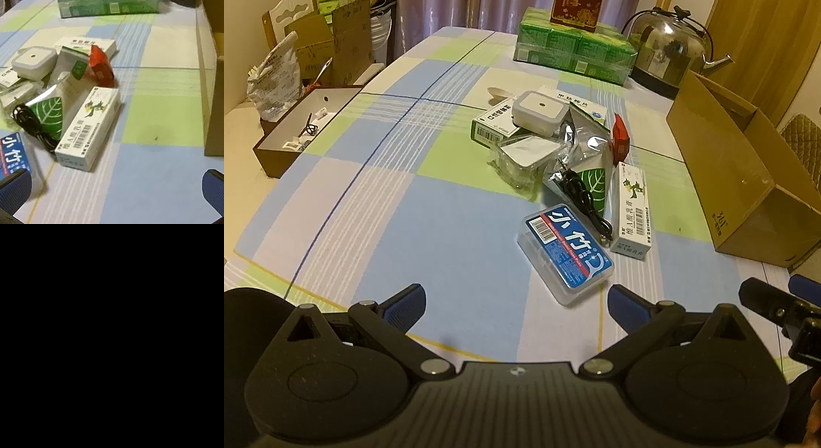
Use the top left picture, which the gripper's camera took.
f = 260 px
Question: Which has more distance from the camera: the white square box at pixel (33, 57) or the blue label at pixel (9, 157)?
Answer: The white square box

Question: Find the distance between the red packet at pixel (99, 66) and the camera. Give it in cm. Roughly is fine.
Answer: 37 cm

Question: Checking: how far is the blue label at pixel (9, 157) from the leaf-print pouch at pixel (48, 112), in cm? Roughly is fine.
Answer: 8 cm

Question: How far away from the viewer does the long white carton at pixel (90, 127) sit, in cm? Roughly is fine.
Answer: 31 cm

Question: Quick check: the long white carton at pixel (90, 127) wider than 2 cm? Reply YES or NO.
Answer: YES

